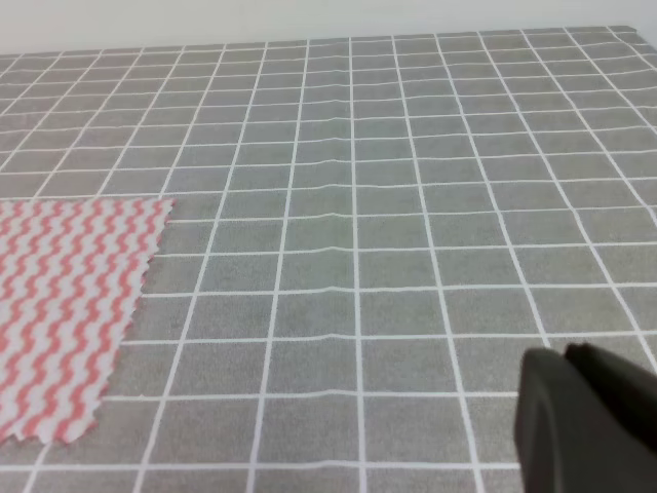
Give the pixel coordinates of the pink towel. If something is missing from the image, reply absent.
(x=62, y=308)

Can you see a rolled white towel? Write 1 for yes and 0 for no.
0

